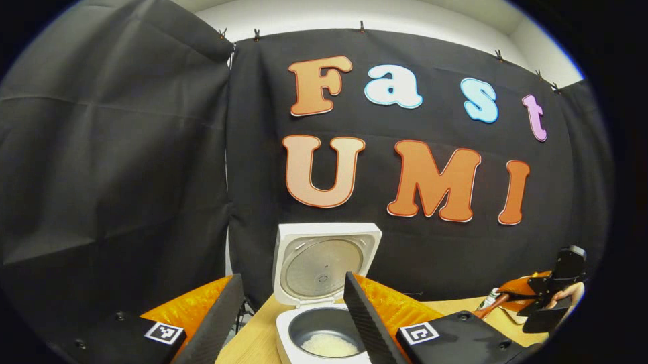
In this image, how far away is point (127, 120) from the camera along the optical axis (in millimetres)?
392

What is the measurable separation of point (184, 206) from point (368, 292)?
0.73m

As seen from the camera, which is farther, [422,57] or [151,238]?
[422,57]

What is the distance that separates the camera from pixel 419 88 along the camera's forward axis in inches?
27.57

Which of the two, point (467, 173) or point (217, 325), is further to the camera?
point (467, 173)

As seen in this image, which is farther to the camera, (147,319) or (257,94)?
(257,94)

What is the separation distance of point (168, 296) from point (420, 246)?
951 millimetres

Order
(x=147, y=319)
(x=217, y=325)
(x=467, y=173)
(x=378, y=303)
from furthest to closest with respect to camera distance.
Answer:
(x=467, y=173), (x=378, y=303), (x=217, y=325), (x=147, y=319)

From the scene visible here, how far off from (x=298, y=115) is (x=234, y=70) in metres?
0.46

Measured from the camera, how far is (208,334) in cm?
6.5

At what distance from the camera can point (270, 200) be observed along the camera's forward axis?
0.87 m

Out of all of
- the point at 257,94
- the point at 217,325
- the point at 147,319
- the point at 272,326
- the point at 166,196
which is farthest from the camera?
the point at 257,94

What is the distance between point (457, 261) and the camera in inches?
27.04

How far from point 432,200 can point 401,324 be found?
2.348 ft

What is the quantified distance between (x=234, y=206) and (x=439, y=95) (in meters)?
1.01

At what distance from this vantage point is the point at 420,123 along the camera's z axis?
27.86 inches

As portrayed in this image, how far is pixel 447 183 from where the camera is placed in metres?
0.69

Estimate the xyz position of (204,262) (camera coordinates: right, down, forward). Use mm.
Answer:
(-487, 383, 735)

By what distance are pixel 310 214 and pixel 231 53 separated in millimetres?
993

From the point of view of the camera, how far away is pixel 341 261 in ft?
1.27

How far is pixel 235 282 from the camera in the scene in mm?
126

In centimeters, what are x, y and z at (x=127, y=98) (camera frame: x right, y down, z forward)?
(-55.1, -29.0, 37.6)

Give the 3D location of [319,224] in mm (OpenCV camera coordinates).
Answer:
(-6, 83, 360)
